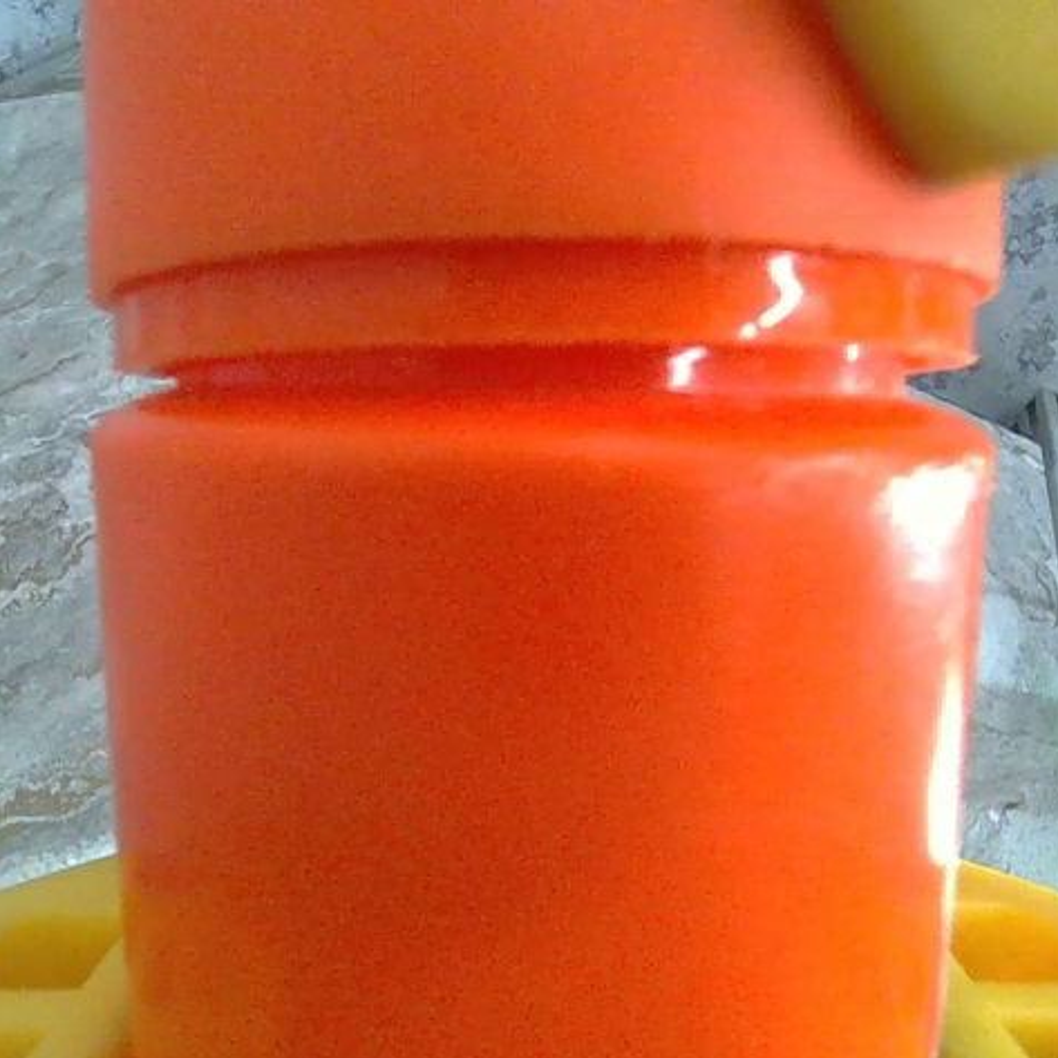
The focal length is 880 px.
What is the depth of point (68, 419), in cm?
38.7
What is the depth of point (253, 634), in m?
0.048
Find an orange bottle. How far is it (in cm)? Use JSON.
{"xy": [540, 526], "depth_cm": 4.4}
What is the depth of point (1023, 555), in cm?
51.6
